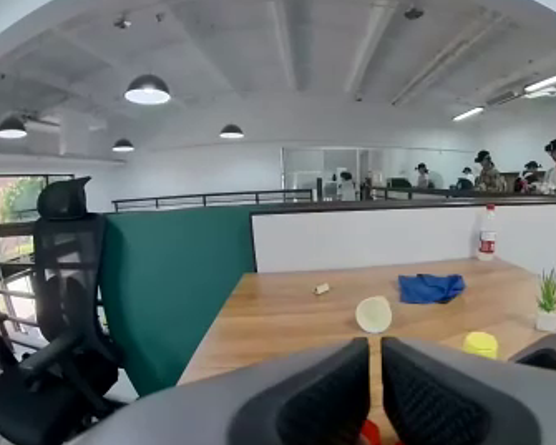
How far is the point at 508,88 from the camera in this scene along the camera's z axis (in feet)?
9.661

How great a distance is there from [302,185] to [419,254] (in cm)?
506.9

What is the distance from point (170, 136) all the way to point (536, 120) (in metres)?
8.130

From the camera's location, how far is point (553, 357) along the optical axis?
4.82 inches

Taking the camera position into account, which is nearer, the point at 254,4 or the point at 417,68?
the point at 254,4

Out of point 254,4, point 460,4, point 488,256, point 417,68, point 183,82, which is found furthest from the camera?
point 183,82

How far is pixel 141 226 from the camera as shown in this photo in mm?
988

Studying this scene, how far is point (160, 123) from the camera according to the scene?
5965mm

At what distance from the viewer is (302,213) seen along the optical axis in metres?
0.848

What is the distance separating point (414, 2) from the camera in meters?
2.190

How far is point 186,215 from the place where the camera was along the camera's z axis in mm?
959

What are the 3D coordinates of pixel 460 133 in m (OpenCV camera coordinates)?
(4.080, -2.153, 4.538)

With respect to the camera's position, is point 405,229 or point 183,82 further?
point 183,82

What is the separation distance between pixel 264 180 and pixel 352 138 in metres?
2.233

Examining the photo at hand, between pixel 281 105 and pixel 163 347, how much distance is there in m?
5.527

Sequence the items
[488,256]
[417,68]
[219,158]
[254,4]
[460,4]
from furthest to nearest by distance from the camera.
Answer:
[219,158] > [417,68] > [254,4] > [460,4] > [488,256]

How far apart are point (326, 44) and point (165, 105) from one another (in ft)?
13.426

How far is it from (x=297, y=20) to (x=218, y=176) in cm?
375.2

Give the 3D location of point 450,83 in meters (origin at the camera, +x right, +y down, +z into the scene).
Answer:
(3.228, -2.877, 3.770)

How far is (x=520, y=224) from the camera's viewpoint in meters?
0.723

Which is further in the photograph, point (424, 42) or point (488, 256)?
point (424, 42)

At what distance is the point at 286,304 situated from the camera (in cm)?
64.4

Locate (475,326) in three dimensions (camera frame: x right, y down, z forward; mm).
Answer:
(396, 230, 391)
